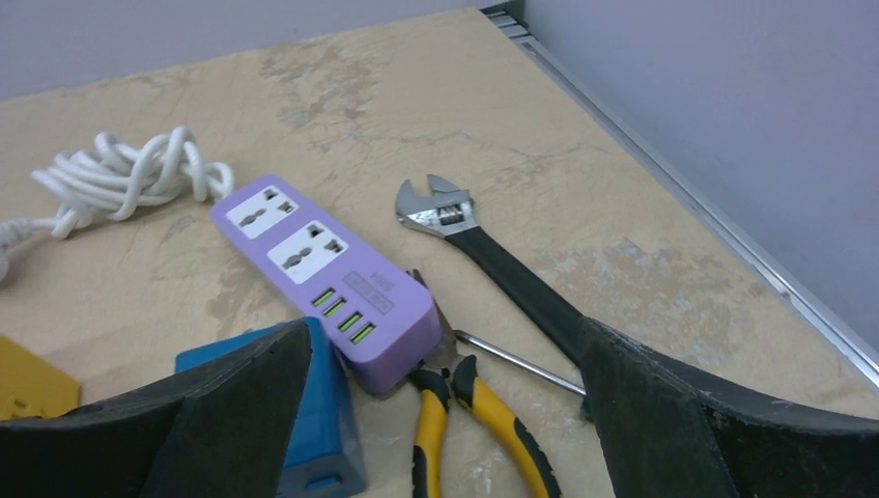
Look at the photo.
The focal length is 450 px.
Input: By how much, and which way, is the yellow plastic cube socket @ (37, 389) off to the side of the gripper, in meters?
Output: Left by 0.185 meters.
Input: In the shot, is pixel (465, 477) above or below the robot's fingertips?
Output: Below.
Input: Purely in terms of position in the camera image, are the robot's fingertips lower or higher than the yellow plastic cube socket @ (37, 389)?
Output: Higher.
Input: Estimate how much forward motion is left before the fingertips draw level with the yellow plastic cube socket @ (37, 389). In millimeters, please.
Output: ~13 millimeters.
